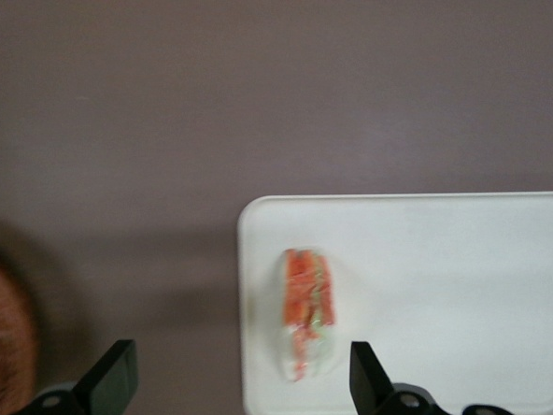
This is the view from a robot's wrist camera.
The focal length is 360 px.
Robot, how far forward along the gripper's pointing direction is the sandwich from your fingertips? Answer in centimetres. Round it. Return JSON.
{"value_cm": 19}
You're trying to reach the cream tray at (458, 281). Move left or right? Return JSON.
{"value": "right"}
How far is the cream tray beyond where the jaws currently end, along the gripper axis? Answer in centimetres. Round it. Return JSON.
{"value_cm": 24}
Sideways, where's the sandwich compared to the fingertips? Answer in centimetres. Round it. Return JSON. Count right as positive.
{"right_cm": 5}
